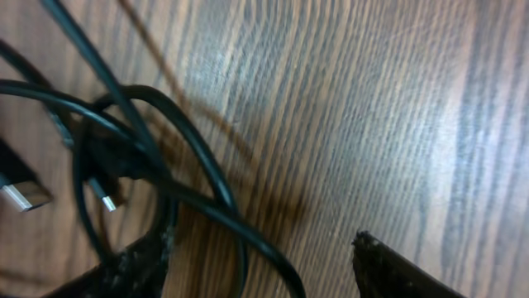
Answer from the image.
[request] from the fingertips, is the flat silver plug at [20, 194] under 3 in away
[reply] No
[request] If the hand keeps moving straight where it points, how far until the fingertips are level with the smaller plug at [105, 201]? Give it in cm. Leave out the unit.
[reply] 2.6
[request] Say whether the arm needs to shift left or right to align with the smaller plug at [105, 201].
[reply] left
